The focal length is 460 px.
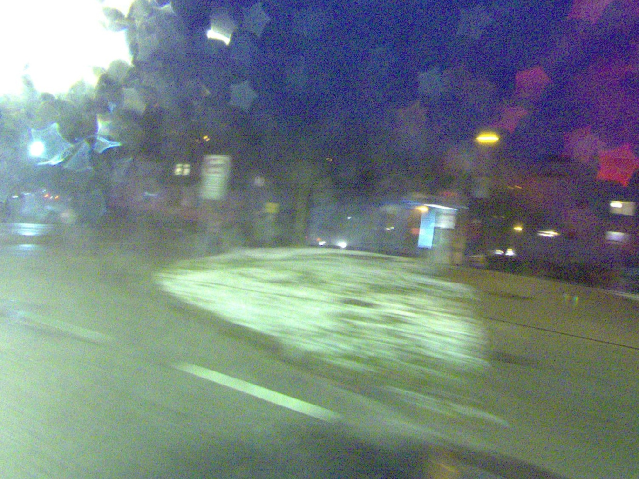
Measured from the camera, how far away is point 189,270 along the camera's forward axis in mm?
14717

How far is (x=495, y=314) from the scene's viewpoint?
10107 millimetres

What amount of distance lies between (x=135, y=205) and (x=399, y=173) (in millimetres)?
44948

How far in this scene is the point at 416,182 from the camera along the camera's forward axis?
7925cm

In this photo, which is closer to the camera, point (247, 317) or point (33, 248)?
point (247, 317)

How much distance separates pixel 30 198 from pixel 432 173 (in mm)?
61639

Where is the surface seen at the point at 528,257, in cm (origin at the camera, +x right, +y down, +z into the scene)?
(2018, 171, 4620)

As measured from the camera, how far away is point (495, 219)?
40319 mm

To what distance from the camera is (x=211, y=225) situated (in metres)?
42.3

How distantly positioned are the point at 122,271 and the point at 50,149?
193 ft

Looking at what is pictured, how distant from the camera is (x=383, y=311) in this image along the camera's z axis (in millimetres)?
8930

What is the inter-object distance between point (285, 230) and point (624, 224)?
102 feet

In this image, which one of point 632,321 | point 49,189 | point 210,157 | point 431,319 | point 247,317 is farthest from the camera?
point 49,189

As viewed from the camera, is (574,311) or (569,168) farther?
(569,168)

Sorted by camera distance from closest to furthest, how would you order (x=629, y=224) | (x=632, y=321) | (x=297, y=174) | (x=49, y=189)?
(x=632, y=321) → (x=297, y=174) → (x=629, y=224) → (x=49, y=189)

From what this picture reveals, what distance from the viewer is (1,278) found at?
9553mm

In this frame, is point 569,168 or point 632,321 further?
point 569,168

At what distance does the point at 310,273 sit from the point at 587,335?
6.85m

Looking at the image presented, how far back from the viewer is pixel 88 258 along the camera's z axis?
1645 cm

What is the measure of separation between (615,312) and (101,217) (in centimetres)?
5288

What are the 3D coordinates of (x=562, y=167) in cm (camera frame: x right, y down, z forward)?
(2457, -708, 4866)

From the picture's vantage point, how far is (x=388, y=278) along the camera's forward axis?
14.5 metres

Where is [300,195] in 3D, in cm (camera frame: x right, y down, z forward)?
(-121, -264, 2874)
